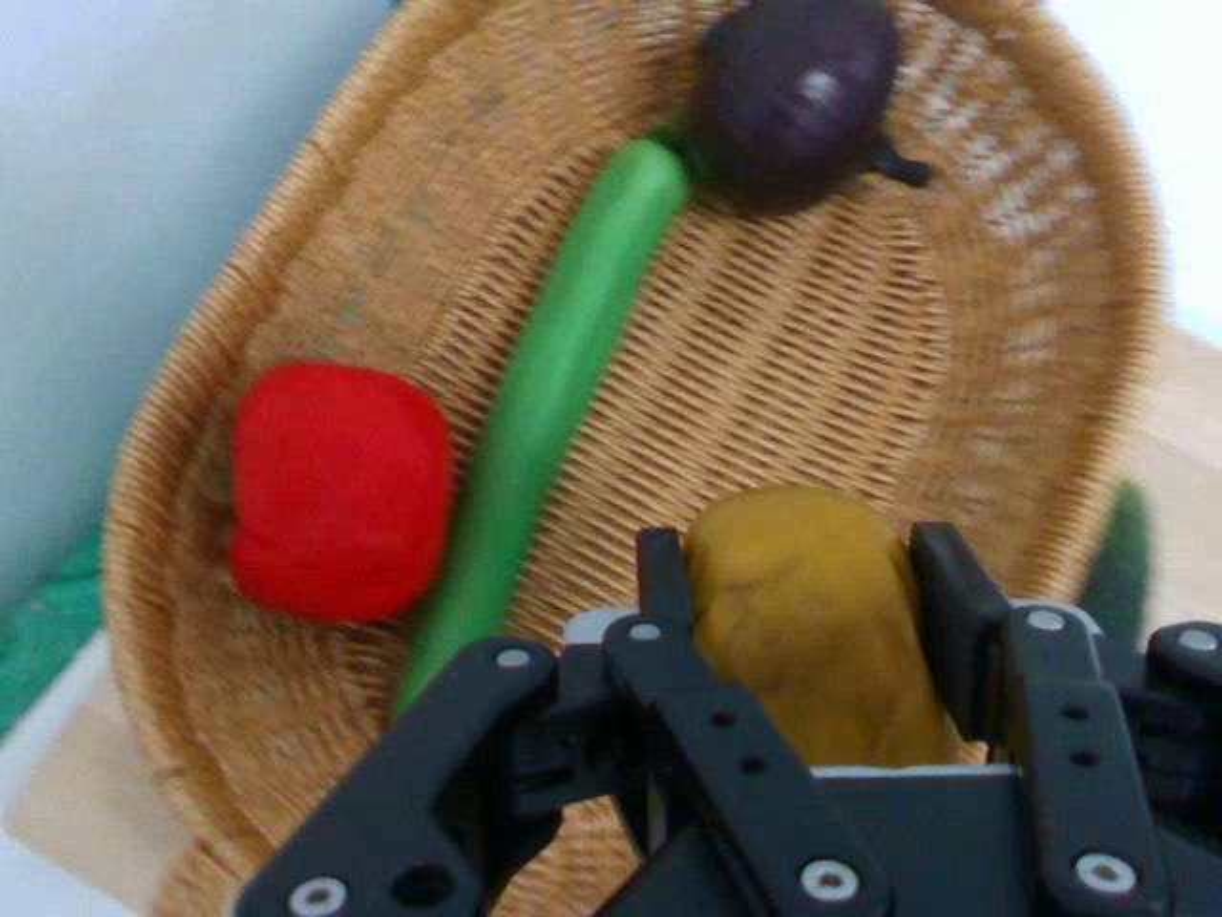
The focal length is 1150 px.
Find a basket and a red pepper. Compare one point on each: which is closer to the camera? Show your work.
Basket: pixel (1030, 346), depth ≈ 39.3 cm
Red pepper: pixel (342, 493), depth ≈ 32.4 cm
Depths: 32.4 < 39.3
Closer to the camera: red pepper
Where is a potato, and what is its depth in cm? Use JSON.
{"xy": [821, 621], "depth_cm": 17.2}
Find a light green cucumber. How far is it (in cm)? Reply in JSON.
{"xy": [554, 381], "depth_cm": 37.9}
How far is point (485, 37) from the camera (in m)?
0.390
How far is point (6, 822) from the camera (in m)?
0.365
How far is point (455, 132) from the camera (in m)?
0.398
